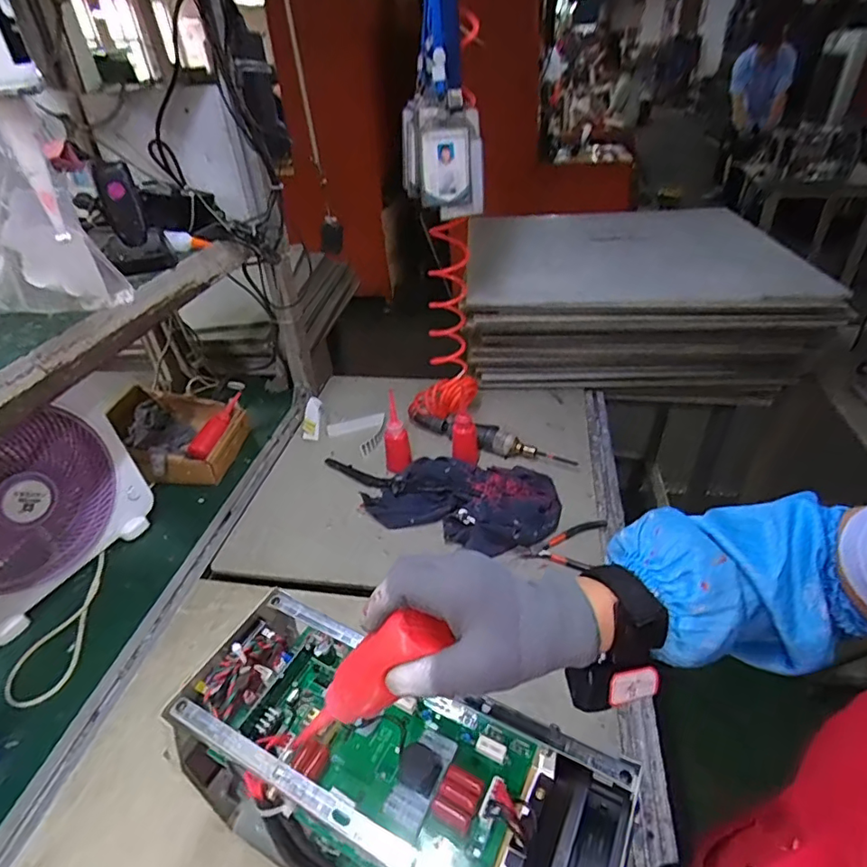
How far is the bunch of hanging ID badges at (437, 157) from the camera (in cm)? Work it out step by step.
Opposite edges: (440, 102), (442, 221)
True size: about 18.0 cm
Apparent size = sqrt((442 - 440)^2 + (221 - 102)^2) = 119 px
Focal length: about 530 px
Distance = focal length * true size / apparent size = 530 * 18.0 / 119 = 80.2 cm
